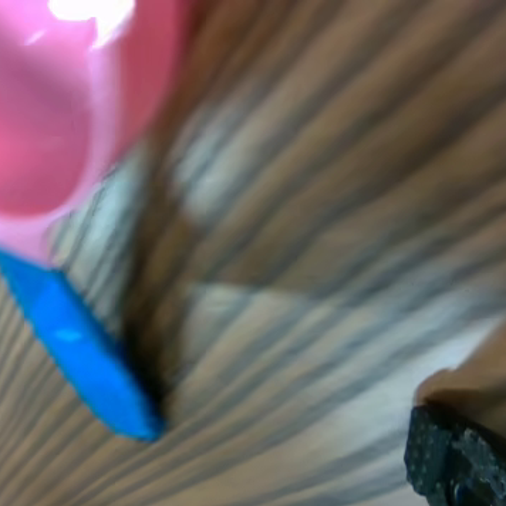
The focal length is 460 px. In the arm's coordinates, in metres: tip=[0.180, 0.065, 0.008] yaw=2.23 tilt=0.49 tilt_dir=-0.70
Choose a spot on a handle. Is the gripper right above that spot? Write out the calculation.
Handle: pixel (87, 356)
Spot straight below the gripper: (244, 357)
Offset right in the image ≈ -0.037 m
Offset up in the image ≈ -0.004 m
Image right, in the arm's axes = (cos(yaw), sin(yaw)) = (cos(2.23), sin(2.23)) = (-0.612, 0.790)
Image up, in the arm's axes = (-sin(yaw), cos(yaw)) = (-0.790, -0.612)
Move = offset right × image right + offset up × image up = -0.037 × (-0.612, 0.790) + (-0.004) × (-0.790, -0.612) = (0.026, -0.027) m
Goal = tip + move = (0.180, 0.065) + (0.026, -0.027) = (0.206, 0.038) m
Length of the move = √(0.026² + (-0.027)²) = 0.037 m
Lined up (within 0.02 m)? 0.037 ≥ 0.02, so no
